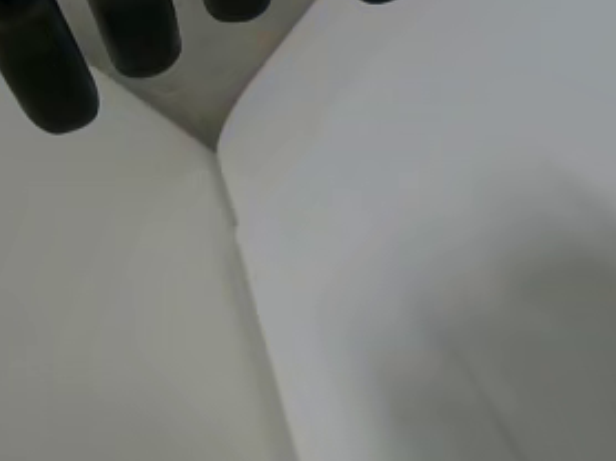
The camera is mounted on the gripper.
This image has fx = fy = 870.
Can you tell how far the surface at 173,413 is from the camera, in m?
Roughly 0.326 metres from the viewpoint.

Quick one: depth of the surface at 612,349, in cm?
The camera is 22.8 centimetres from the surface at 612,349.

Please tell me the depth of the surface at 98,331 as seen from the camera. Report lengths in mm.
The surface at 98,331 sits about 337 millimetres away.

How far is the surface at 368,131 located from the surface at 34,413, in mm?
Estimated: 216 millimetres.

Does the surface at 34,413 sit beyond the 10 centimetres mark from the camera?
Yep.

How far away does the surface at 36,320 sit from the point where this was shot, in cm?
The depth is 31.6 centimetres.

